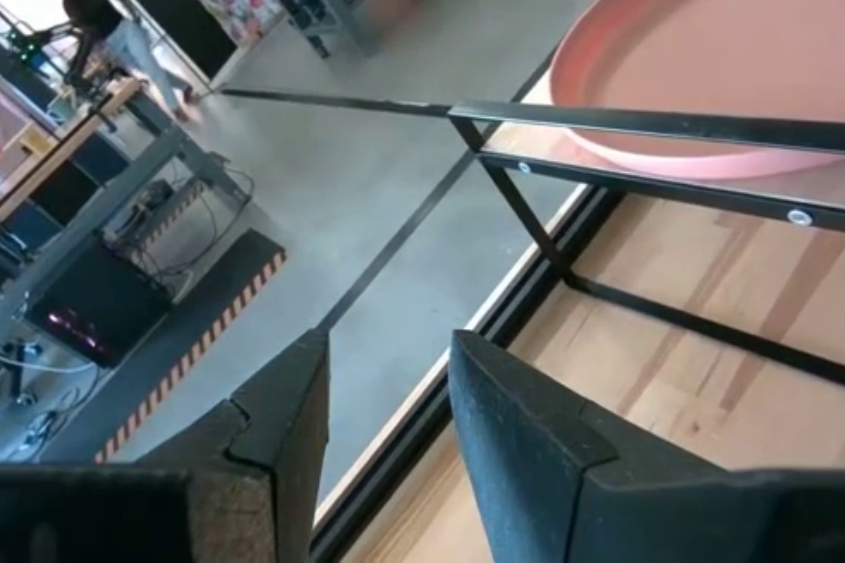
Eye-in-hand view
Q1. What is the Euclidean distance from the gripper fingertips to the peach-pink plate @ x=741, y=30 in mm? A rough figure will do. Write numbers in words.
A1. Two hundred sixty-seven millimetres

